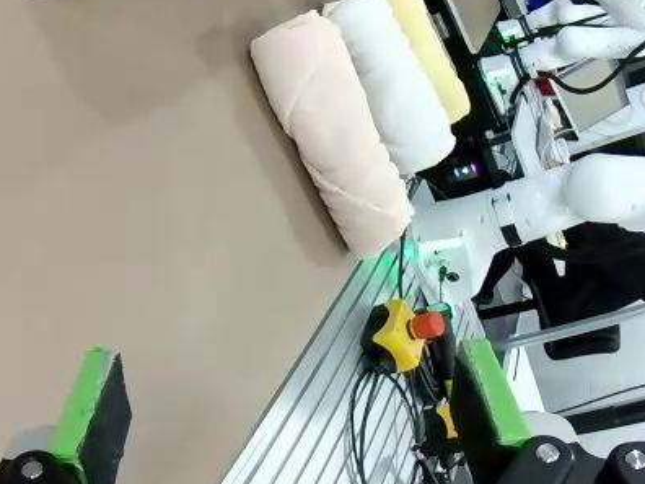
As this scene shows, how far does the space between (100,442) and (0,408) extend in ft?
0.547

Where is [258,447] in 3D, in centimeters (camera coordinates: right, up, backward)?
(-6.4, -21.2, -58.4)

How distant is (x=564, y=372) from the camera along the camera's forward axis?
3063mm

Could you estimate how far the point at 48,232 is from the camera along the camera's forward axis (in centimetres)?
28.5

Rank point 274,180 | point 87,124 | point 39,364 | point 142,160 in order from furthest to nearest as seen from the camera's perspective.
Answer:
point 274,180
point 142,160
point 87,124
point 39,364

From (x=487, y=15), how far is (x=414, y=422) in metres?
1.851

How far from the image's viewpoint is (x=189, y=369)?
0.347 meters

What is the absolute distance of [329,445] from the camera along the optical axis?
2.253ft

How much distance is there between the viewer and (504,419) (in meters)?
0.110

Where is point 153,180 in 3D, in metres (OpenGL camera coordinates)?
(-0.106, 0.038, -0.361)

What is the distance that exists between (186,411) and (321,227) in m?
0.231

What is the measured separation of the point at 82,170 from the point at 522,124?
202.1 centimetres

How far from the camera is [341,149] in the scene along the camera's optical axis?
48.3 cm

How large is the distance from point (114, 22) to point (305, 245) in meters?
0.234

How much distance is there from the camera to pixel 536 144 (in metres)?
2.226

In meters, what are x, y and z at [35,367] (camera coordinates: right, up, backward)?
(-0.138, -0.063, -0.259)

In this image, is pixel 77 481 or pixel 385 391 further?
pixel 385 391

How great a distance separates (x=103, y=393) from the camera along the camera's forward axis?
120 mm

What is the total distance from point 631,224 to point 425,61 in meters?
0.417

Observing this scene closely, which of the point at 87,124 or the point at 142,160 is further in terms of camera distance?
the point at 142,160

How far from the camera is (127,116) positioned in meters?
0.354

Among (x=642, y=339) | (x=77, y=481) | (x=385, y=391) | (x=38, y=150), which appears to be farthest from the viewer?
(x=642, y=339)

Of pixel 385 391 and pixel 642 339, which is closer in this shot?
pixel 385 391
